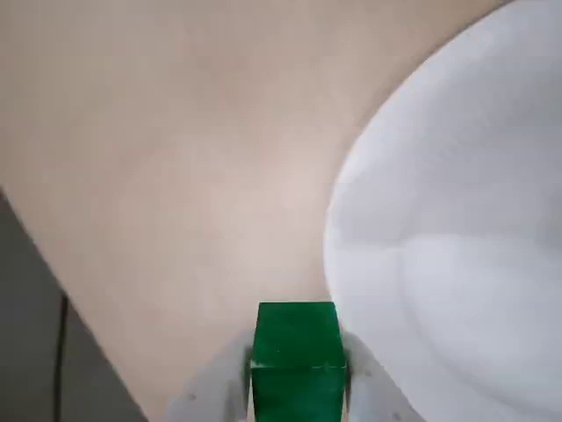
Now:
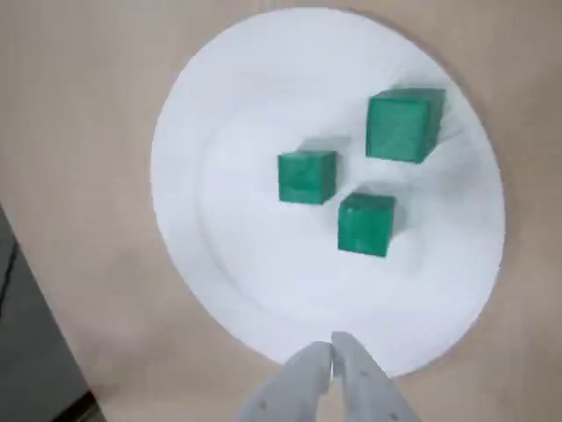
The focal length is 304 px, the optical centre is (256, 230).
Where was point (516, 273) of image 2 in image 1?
out of view
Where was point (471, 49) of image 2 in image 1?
out of view
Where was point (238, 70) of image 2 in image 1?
out of view
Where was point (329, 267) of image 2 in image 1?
out of view
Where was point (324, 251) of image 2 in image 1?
out of view
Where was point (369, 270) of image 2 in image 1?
out of view
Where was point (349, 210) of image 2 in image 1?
out of view
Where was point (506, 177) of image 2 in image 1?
out of view
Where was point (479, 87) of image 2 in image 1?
out of view
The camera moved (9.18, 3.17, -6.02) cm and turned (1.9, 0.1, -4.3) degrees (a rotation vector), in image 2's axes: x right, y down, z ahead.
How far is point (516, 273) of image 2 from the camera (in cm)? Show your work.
Same point in image 1: out of view, so can't triangulate
Depth ≈ 12.9 cm
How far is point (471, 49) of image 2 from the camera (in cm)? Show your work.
Same point in image 1: out of view, so can't triangulate
Depth ≈ 11.4 cm
